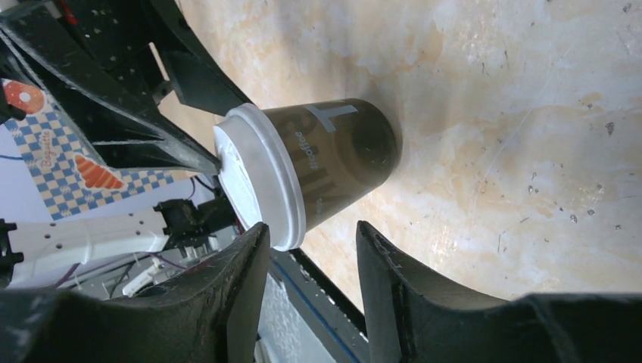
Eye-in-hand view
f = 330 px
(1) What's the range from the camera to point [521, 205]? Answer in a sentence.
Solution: From the viewpoint of this photo, point [521, 205] is 16.3cm away.
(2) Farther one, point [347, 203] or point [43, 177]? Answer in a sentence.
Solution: Given point [347, 203] and point [43, 177], the farther one from the lens is point [43, 177].
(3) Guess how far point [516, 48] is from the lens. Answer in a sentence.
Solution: Seen from the camera, point [516, 48] lies at a depth of 14.0cm.
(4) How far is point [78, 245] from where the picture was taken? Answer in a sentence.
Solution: The distance between the camera and point [78, 245] comes out to 45.2cm.
